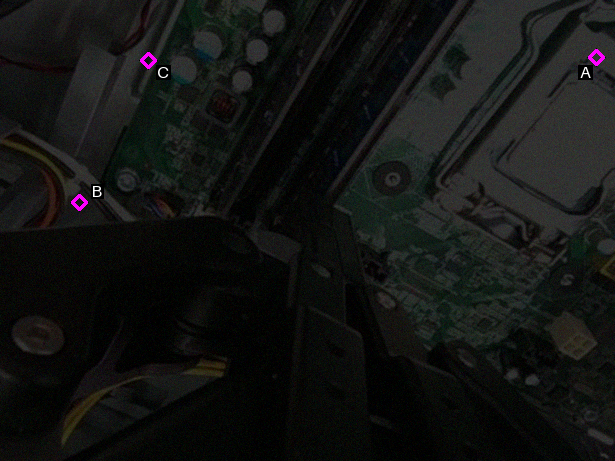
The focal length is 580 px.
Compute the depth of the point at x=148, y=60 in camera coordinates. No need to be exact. 18 cm
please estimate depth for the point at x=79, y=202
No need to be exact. 20 cm
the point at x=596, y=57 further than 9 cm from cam yes
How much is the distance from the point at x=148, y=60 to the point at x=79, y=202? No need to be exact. 6 cm
